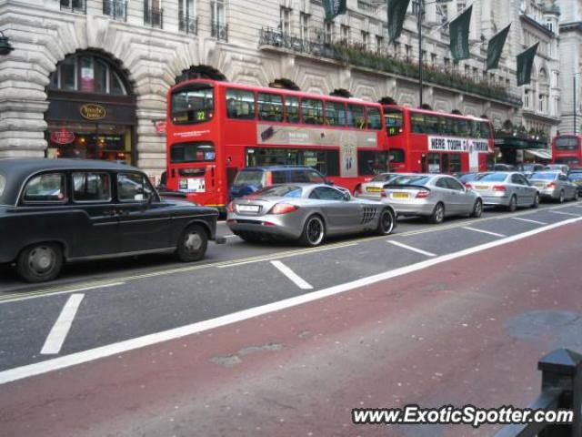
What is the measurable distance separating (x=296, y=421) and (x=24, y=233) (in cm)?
574

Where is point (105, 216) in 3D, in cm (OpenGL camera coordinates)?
(-283, 3, -925)

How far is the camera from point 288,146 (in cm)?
2036

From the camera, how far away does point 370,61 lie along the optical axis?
40688mm

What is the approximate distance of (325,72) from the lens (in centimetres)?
3756

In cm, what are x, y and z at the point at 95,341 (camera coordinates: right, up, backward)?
(-187, -118, -578)

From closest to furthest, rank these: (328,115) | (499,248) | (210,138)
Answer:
(499,248) → (210,138) → (328,115)

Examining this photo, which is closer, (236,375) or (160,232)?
(236,375)

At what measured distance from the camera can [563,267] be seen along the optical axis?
10.2 meters

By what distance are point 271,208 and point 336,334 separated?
6.26 m

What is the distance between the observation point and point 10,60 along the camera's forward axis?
23047mm

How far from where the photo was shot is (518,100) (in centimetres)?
6788

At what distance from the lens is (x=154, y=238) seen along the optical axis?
9.91 meters

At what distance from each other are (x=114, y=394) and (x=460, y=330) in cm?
355

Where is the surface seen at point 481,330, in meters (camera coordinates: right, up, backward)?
(1.97, -1.16, -6.25)

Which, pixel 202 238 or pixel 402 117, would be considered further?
pixel 402 117

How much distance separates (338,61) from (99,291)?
106 feet

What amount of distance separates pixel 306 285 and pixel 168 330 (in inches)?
109

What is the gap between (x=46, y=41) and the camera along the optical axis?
23953 millimetres

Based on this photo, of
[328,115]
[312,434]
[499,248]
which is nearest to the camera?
[312,434]

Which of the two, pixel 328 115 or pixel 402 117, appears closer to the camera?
pixel 328 115

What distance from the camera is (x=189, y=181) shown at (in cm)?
1952

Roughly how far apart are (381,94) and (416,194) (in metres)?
27.2
